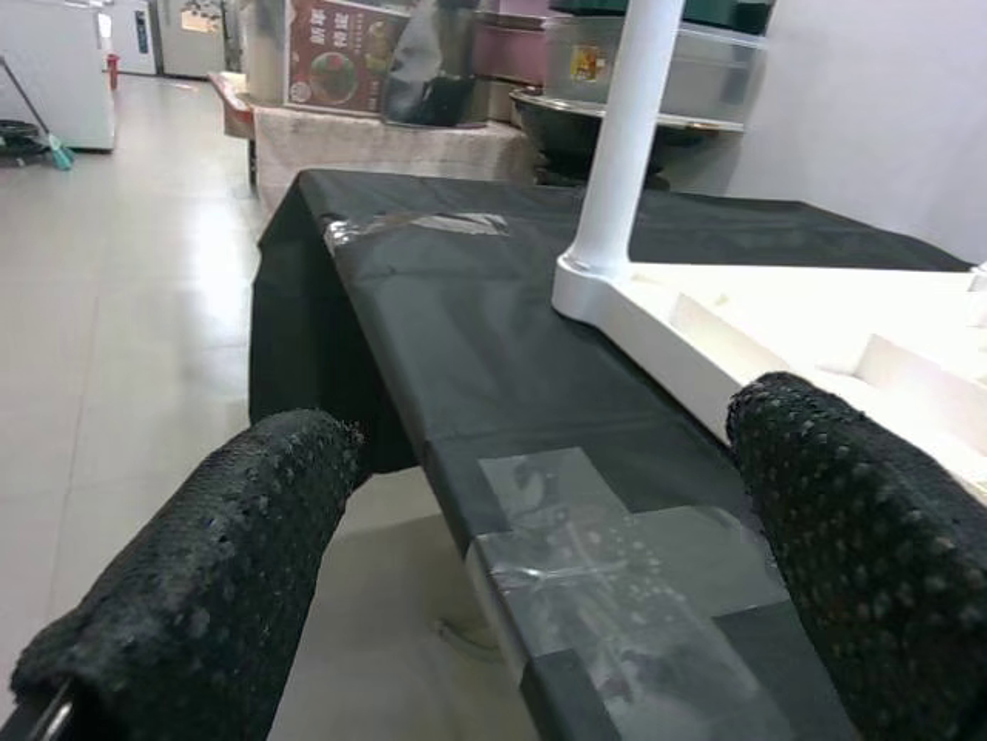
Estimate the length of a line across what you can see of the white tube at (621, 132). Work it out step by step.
True size ≈ 3.5 cm
Endpoints: (601, 127), (653, 141)
Size in pixels = √((653 - 601)² + (141 - 127)²) = 54 px
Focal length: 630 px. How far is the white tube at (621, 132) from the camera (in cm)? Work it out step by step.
Depth = focal length · true size / size in pixels = 630 · 3.5 / 54 = 40.8 cm
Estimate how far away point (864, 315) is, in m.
0.489
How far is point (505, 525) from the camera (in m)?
0.249
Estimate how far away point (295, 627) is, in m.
0.079
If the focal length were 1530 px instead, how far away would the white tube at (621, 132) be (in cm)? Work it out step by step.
Depth = focal length · true size / size in pixels = 1530 · 3.5 / 54 = 99.2 cm
